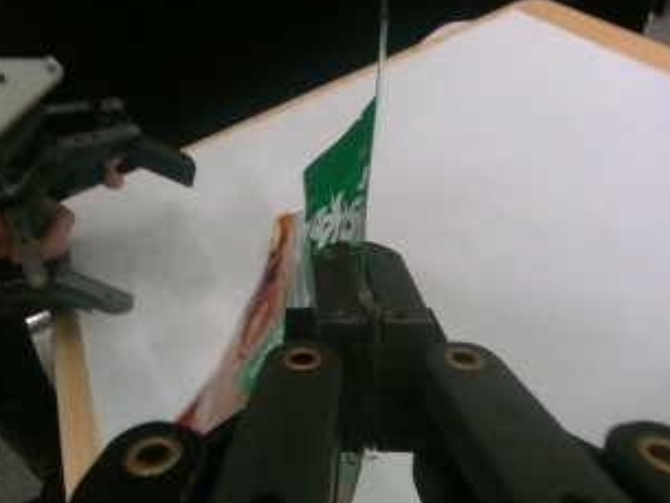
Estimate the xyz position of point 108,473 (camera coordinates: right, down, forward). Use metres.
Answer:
(-0.025, 0.025, 0.051)

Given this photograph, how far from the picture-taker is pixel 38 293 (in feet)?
0.788

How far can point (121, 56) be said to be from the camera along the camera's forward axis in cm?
93.6

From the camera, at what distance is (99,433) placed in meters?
0.277

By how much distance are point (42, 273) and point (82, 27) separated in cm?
83.9

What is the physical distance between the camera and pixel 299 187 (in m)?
0.386

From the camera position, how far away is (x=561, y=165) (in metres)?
0.356

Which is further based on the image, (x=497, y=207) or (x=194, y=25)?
(x=194, y=25)

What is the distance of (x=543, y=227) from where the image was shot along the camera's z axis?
1.060 ft

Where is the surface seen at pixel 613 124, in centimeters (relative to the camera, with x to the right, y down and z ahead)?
(21.3, -9.7, 37.5)

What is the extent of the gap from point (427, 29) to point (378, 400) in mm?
1455

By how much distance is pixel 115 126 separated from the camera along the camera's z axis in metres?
0.294

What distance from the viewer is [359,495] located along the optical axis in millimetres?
235

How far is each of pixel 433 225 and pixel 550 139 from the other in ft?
0.403

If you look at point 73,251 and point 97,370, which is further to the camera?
point 73,251

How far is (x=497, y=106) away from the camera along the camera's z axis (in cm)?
41.0

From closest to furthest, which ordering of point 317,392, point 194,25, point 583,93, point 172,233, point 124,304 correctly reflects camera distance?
point 317,392
point 124,304
point 172,233
point 583,93
point 194,25

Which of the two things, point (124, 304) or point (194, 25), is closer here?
point (124, 304)

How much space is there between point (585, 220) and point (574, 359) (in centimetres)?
10.4

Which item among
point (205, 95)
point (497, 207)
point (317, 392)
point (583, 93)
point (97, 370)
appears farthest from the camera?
point (205, 95)

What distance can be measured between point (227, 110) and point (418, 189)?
86.5cm

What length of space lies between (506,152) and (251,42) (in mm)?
843

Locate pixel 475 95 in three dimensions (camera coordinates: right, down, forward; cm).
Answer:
(12.3, -13.7, 42.5)
